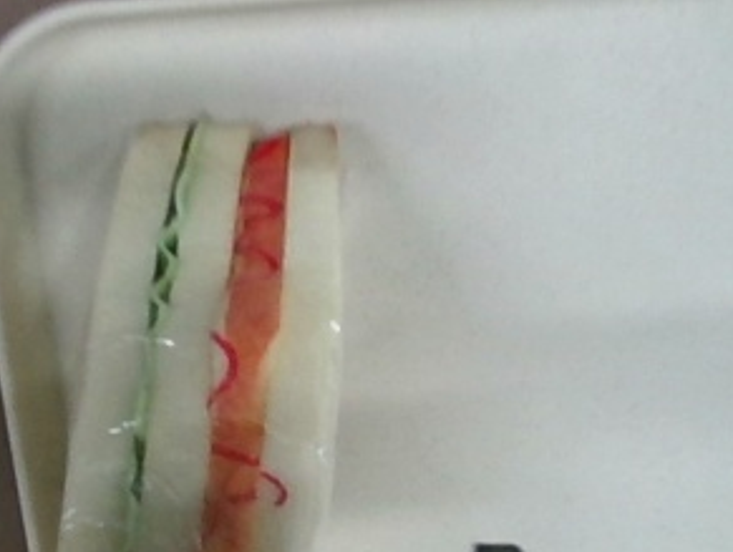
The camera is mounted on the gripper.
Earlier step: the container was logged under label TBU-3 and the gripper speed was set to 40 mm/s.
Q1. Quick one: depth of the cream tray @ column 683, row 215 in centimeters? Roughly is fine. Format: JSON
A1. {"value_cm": 24}

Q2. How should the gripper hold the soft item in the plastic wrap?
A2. Grip it lightly so that it doesn't get squashed.

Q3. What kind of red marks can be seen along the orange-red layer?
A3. Thin, curly red lines

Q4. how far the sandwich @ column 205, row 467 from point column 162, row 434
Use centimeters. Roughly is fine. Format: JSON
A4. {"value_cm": 1}

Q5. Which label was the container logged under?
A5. The container was logged under label TBU-3.

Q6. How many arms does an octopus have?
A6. Eight arms

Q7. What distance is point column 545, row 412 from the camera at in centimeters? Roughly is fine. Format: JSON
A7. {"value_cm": 26}

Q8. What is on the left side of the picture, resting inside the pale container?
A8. It is a wrapped sandwich.

